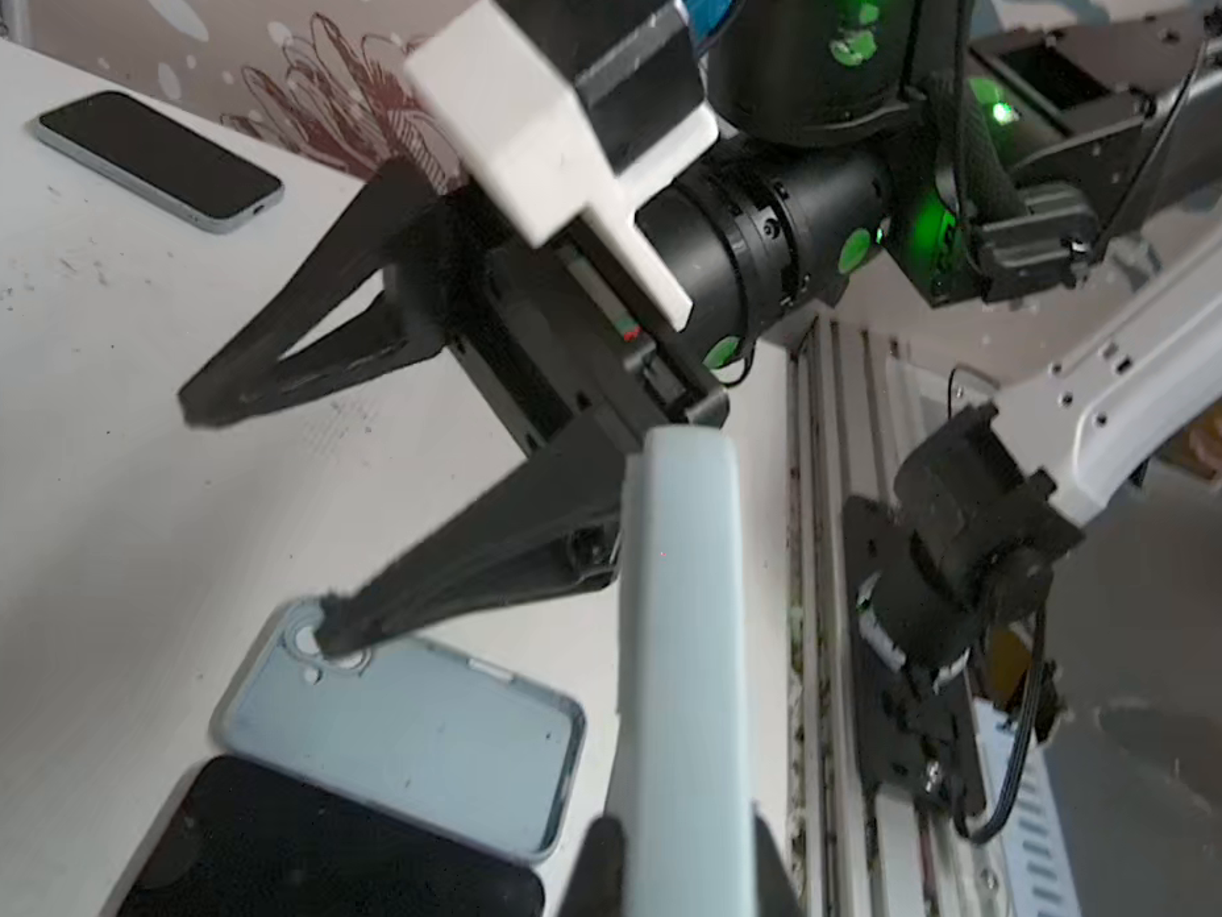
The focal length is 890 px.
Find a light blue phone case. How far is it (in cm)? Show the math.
Position in the image: (427, 734)
Edges: (247, 667), (570, 786)
Span in the image = √((570 − 247)² + (786 − 667)²) = 344 px
True span ≈ 15.3 cm
Distance = focal length × true span / span in the image = 890 × 15.3 / 344 = 39.6 cm
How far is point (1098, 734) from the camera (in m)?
0.54
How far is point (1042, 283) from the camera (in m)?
0.29
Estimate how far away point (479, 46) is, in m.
0.16
